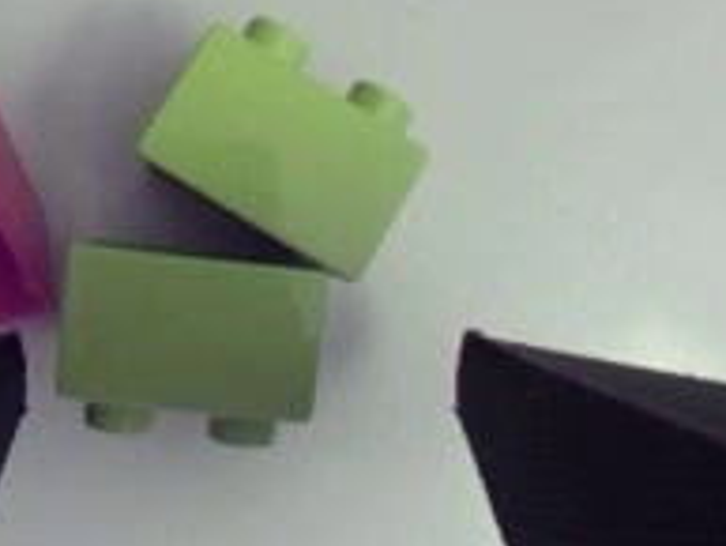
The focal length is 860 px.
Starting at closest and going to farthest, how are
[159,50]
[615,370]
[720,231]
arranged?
[615,370], [159,50], [720,231]

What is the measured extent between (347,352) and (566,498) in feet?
0.188

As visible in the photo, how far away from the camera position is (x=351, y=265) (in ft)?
0.343

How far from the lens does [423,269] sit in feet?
0.453

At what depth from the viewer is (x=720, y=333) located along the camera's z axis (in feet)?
0.493

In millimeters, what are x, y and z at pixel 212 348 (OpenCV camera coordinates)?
(-18, 9, 102)

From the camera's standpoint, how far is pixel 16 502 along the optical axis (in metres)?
0.127

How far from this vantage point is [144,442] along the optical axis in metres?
0.131

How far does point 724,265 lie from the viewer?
0.492ft

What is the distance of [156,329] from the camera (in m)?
0.100

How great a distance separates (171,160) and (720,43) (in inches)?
4.21

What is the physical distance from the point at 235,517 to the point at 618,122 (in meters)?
0.092

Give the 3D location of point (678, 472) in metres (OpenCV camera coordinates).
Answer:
(0.026, 0.017, 0.067)

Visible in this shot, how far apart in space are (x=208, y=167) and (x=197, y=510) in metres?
0.062

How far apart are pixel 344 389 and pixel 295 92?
0.176 ft

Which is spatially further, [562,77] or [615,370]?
[562,77]

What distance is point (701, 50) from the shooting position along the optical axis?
0.482 ft

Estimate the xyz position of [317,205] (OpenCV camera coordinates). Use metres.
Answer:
(-0.005, -0.008, 0.103)

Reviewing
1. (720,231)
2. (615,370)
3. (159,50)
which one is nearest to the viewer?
(615,370)

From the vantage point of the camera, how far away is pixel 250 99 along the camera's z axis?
3.97 inches

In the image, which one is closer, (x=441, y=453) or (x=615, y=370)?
(x=615, y=370)

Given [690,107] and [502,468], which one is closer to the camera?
[502,468]
